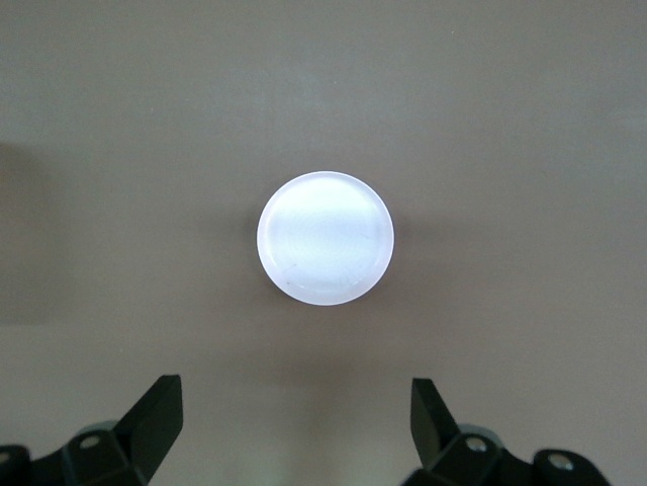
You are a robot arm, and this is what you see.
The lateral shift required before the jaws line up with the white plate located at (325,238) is 0.013 m right.
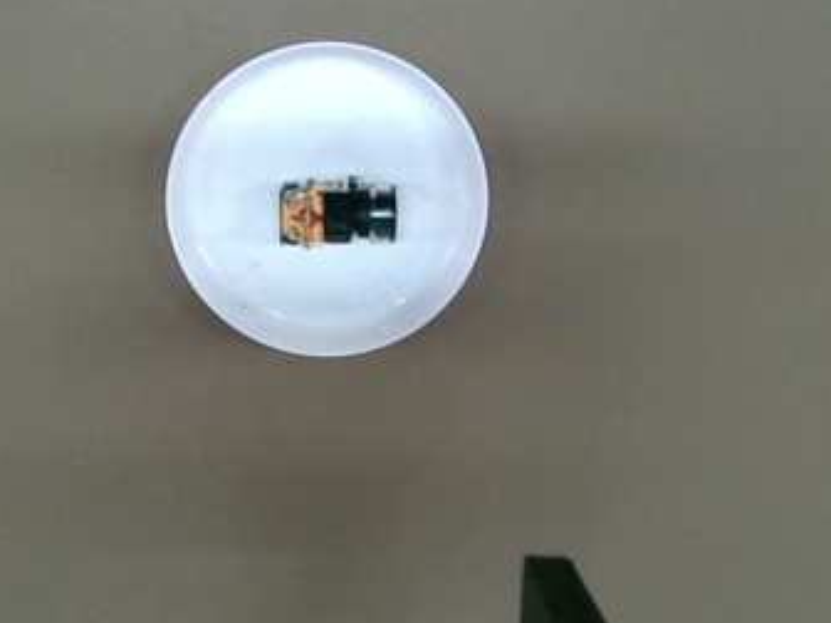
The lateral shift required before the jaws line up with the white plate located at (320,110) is 0.018 m right.
